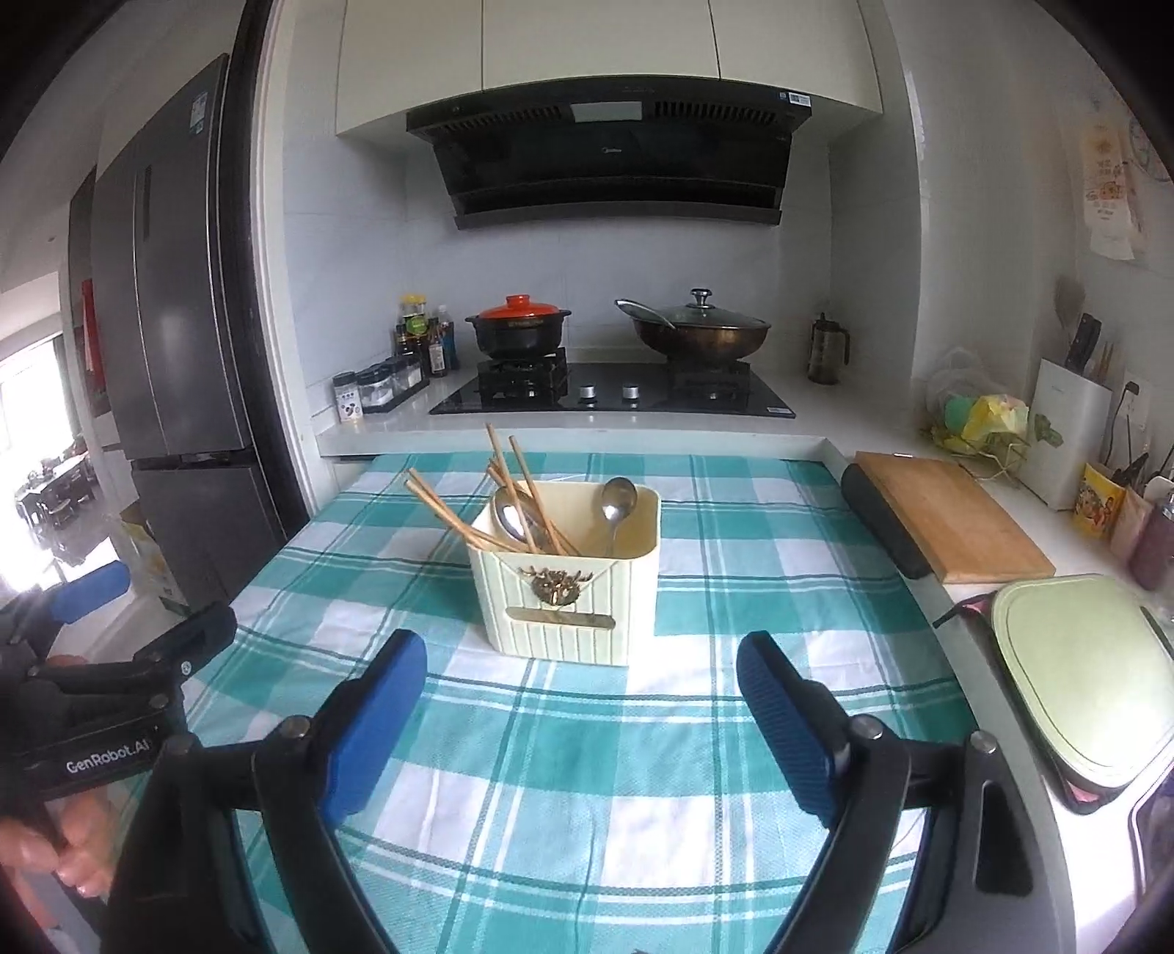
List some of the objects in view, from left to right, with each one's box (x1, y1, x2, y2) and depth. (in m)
black range hood: [406, 76, 812, 228], 0.827 m
black gas stove: [430, 349, 795, 418], 1.009 m
black pot: [465, 310, 571, 359], 0.976 m
cream plastic storage box: [469, 481, 660, 666], 0.370 m
metal spoon: [492, 487, 554, 553], 0.436 m
metal spoon: [600, 477, 637, 558], 0.445 m

